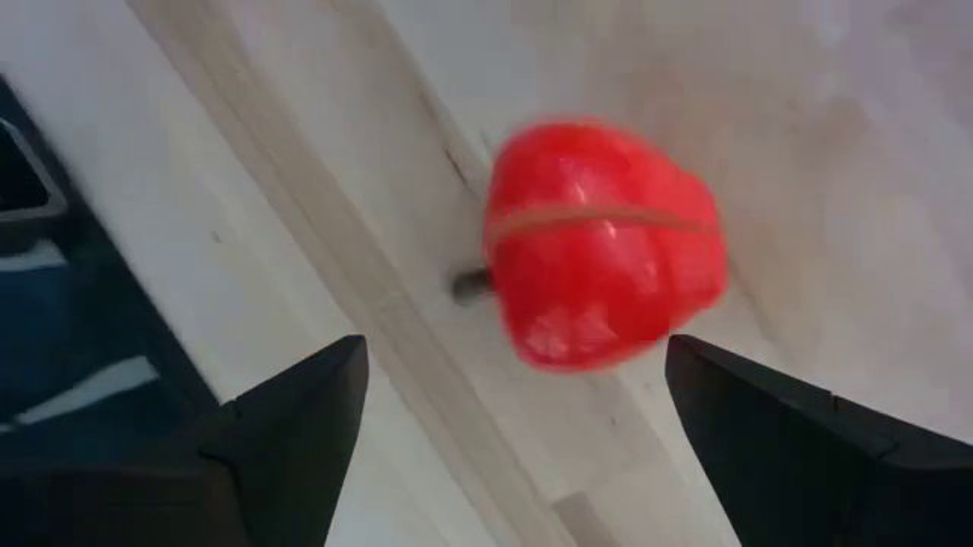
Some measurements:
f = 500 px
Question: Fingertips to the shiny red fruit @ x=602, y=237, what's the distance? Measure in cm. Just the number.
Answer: 3.1

